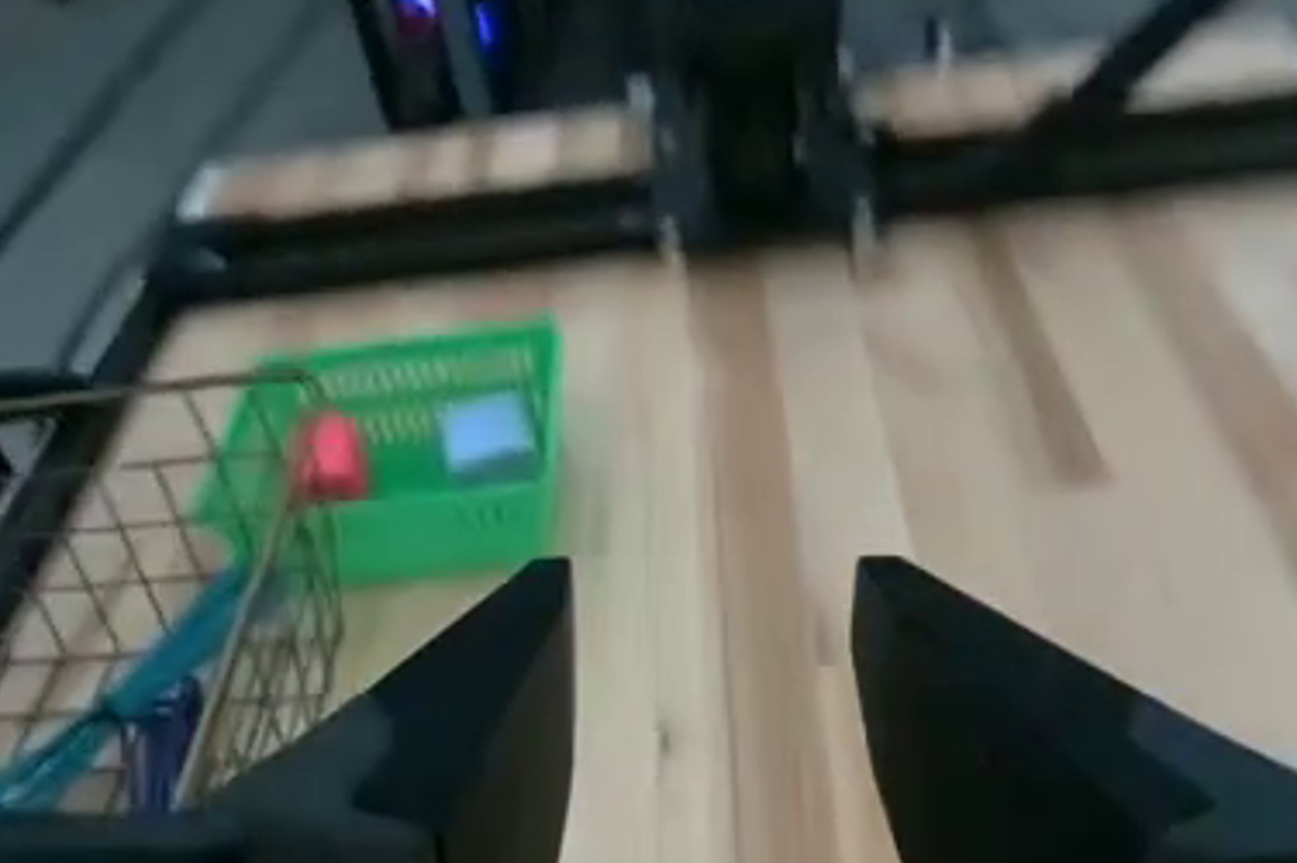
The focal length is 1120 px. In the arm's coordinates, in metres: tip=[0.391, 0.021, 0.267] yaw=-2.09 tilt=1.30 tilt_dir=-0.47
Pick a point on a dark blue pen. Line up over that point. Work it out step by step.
Dark blue pen: pixel (160, 750)
Spot straight below the gripper: below the picture
Offset right in the picture ~ -0.220 m
Offset up in the picture ~ 0.182 m
Picture right, in the arm's axes = (cos(yaw), sin(yaw)) = (cos(-2.09), sin(-2.09)) = (-0.496, -0.868)
Picture up, in the arm's axes = (-sin(yaw), cos(yaw)) = (0.868, -0.496)
Move = offset right * picture right + offset up * picture up = -0.220 * (-0.496, -0.868) + 0.182 * (0.868, -0.496) = (0.267, 0.101) m
Goal = tip + move = (0.391, 0.021) + (0.267, 0.101) = (0.658, 0.122) m
Distance to move = sqrt(0.267**2 + 0.101**2) = 0.285 m
Lined up already (within 0.02 m)? 0.285 >= 0.02, so no
